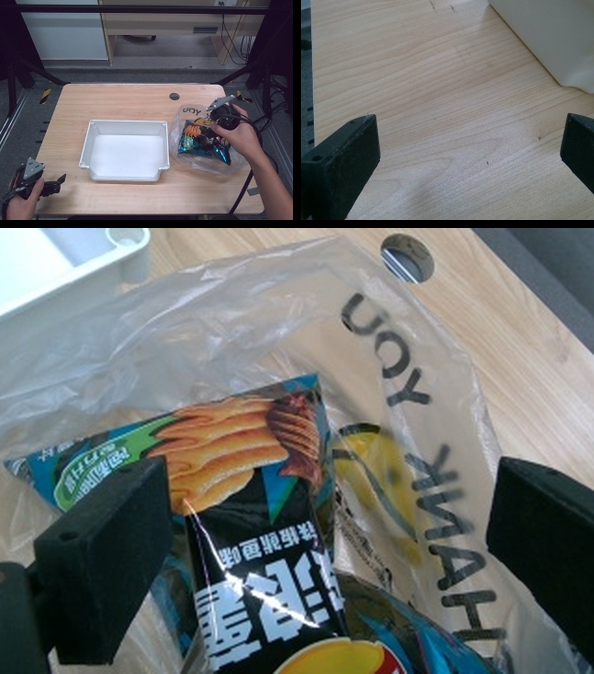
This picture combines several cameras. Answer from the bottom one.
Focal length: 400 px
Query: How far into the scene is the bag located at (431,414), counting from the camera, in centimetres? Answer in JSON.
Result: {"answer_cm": 22.1}
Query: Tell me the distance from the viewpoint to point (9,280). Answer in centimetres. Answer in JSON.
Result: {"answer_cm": 24.2}
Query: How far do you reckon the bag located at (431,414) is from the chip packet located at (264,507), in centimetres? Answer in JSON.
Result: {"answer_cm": 12.5}
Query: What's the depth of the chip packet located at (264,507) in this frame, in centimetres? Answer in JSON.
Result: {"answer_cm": 13.9}
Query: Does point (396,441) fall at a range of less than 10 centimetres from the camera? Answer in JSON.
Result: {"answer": false}
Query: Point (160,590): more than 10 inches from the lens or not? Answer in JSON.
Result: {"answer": false}
